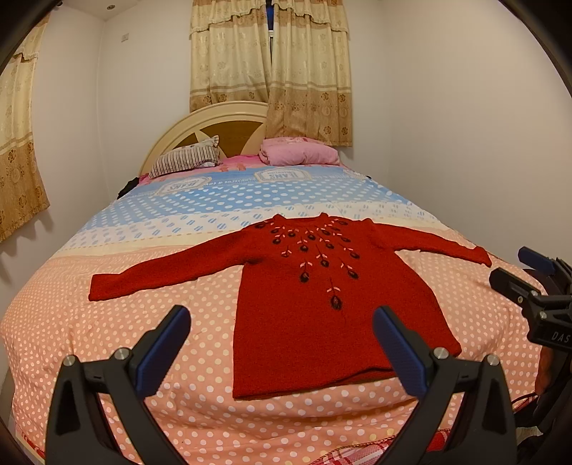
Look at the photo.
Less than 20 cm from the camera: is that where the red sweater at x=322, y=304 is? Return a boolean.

false

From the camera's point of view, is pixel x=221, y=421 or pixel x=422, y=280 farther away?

pixel x=422, y=280

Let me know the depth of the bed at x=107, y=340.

27.1 cm

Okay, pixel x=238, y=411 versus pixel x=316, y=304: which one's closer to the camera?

pixel x=238, y=411

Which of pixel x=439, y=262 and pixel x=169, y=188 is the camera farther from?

pixel x=169, y=188

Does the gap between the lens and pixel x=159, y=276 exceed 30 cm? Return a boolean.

true

